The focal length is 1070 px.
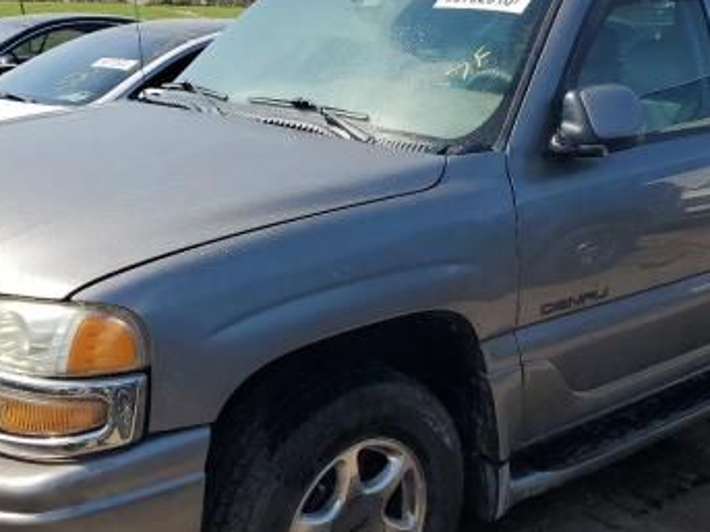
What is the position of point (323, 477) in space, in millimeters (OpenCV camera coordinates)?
(-79, 539, 2732)

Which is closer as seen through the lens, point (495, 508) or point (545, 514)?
point (495, 508)

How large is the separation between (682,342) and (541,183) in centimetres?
100

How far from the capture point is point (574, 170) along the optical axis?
316 centimetres

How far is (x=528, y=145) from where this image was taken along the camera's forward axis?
10.1 ft

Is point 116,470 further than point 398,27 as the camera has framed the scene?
No

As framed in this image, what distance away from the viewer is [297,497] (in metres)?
2.58

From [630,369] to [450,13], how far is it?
131 cm

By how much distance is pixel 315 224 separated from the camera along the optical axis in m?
2.62

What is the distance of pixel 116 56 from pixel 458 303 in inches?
183

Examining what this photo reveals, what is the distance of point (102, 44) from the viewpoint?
23.5 ft

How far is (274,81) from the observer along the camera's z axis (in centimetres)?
365

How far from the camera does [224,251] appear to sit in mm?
2450

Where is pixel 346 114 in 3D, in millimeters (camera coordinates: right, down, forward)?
(-25, -469, 3303)

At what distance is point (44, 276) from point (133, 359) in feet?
0.90

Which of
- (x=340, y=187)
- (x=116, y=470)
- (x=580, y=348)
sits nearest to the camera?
(x=116, y=470)

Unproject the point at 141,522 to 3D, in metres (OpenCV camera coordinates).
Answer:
(-0.46, 0.55, 2.32)

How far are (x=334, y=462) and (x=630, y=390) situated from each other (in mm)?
1313

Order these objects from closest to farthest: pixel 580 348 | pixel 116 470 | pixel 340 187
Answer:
pixel 116 470, pixel 340 187, pixel 580 348

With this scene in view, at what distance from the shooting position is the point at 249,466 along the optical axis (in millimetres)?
2498

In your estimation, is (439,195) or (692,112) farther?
(692,112)

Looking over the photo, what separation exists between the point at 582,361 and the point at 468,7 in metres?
1.19

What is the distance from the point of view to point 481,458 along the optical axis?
3.13 meters
